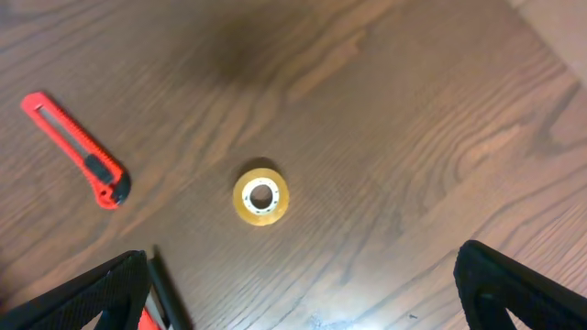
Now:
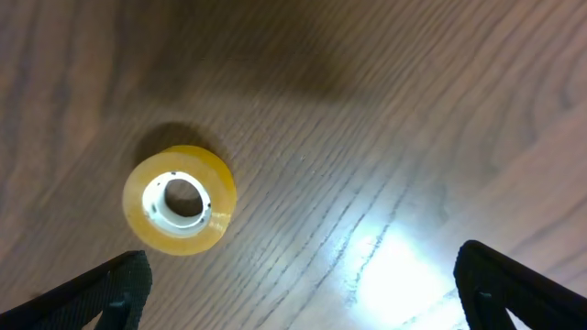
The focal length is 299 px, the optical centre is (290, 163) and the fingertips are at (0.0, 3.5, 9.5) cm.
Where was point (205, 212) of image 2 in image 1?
[272, 206]
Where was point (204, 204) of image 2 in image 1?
[272, 201]
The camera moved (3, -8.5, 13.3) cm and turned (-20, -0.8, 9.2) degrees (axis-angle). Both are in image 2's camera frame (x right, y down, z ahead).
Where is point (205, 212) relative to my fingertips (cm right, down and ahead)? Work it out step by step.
In image 1: (272, 206)
Lens distortion: small
Without the rotation = (272, 206) rotated by (20, 0.8, -9.2) degrees = (275, 103)
Disparity in y = 103 - 212 = -109 px
Pixels from centre = 103 - 163 = -60 px
Depth = (focal length · move down - pixels from centre · move ahead) / disparity = (299 · (-8.5) - (-60) · 13.3) / (-109) = (-2541.5 - (-798)) / (-109) = -1743.5 / (-109) = 16.0 cm
Right of the camera = (x - centre x) · depth / focal length = (205 - 290) · 16.0 / 299 = -4.5 cm
Down from the camera = (y - centre y) · depth / focal length = (212 - 163) · 16.0 / 299 = 2.6 cm
From the fingertips = (right, down, depth) - fingertips = (-4.5, 2.6, 16.0) - (0.0, 3.5, 9.5) = (-4.5, -0.9, 6.5) cm
Is that point where the fingertips would close? no
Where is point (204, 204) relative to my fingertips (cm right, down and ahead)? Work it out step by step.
In image 1: (272, 201)
Lens distortion: small
Without the rotation = (272, 201) rotated by (20, 0.8, -9.2) degrees = (274, 98)
Disparity in y = 98 - 204 = -106 px
Pixels from centre = 98 - 163 = -65 px
Depth = (focal length · move down - pixels from centre · move ahead) / disparity = (299 · (-8.5) - (-65) · 13.3) / (-106) = (-2541.5 - (-864.5)) / (-106) = -1677 / (-106) = 15.8 cm
Right of the camera = (x - centre x) · depth / focal length = (204 - 290) · 15.8 / 299 = -4.5 cm
Down from the camera = (y - centre y) · depth / focal length = (204 - 163) · 15.8 / 299 = 2.2 cm
From the fingertips = (right, down, depth) - fingertips = (-4.5, 2.2, 15.8) - (0.0, 3.5, 9.5) = (-4.5, -1.3, 6.3) cm
Is that point where the fingertips would close? no
